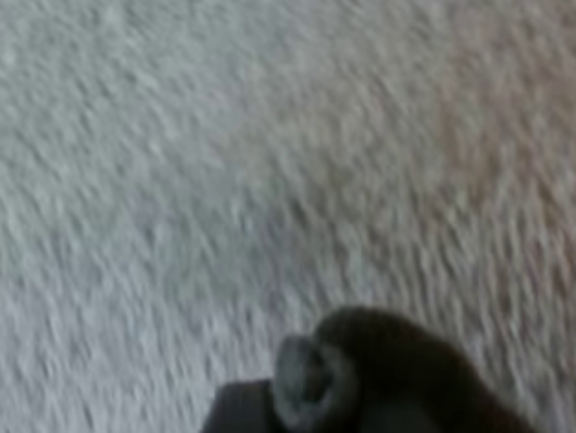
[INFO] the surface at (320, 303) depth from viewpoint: 176 millimeters
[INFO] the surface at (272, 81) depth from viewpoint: 180 millimeters
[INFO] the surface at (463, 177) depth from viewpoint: 165 millimeters
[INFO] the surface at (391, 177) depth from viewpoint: 171 millimeters
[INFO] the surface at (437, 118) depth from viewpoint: 167 millimeters
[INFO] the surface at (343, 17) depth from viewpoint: 174 millimeters
